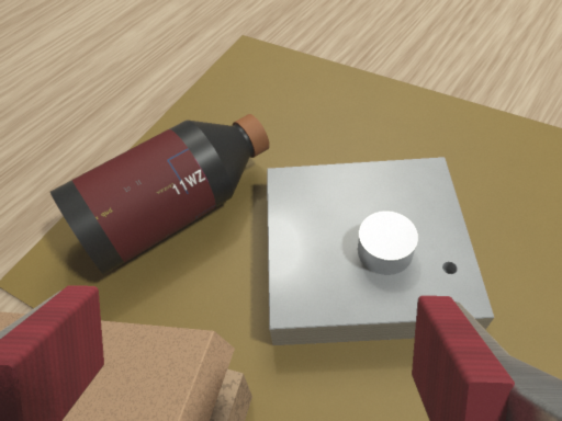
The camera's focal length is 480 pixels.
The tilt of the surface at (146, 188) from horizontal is 35°.
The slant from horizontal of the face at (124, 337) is 24°.
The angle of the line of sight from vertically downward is 36°.
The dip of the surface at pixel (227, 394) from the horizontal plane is 0°.
